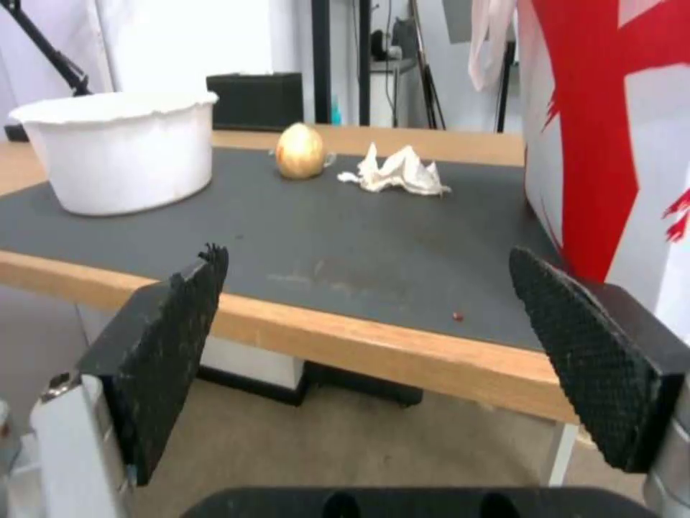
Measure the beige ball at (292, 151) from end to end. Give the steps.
Real size ≈ 7.3 cm
Edges: (275, 151), (324, 151)
Size in the image = 324 − 275 = 49 px
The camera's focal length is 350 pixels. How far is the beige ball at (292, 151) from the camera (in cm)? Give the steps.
Depth = focal length × real size / size in the image = 350 × 7.3 / 49 = 52.1 cm
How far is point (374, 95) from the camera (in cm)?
194.2
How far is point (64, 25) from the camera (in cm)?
101.8
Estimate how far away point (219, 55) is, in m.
0.947
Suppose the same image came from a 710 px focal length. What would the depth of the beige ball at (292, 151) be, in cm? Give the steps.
Depth = focal length × real size / size in the image = 710 × 7.3 / 49 = 105.8 cm
